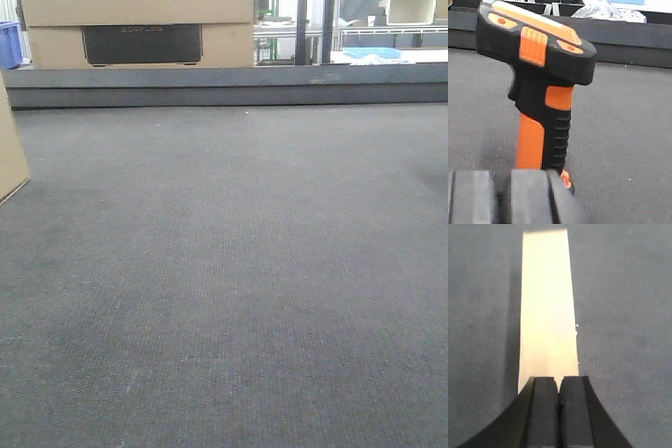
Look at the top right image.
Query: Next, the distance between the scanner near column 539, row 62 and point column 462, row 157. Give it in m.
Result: Roughly 0.204 m.
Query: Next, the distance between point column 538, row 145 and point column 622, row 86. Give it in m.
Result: Roughly 0.435 m.
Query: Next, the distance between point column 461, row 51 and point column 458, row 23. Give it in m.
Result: Roughly 0.062 m.
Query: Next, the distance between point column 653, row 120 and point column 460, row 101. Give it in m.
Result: Roughly 0.282 m.
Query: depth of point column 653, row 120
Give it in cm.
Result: It's 65.9 cm away.
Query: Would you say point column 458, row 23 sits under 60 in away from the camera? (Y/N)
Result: Y
